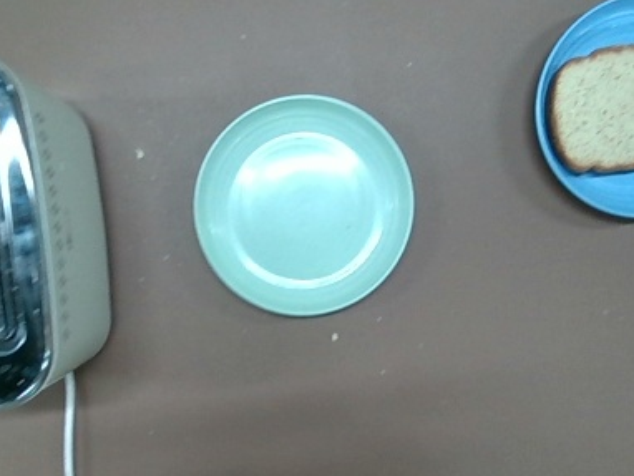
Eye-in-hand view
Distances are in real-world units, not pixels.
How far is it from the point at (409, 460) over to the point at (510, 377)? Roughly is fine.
13 cm.
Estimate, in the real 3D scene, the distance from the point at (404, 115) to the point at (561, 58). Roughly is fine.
15 cm.
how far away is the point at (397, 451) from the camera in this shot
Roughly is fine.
62 cm.
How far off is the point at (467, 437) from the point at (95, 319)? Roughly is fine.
37 cm.
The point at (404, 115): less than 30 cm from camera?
No.
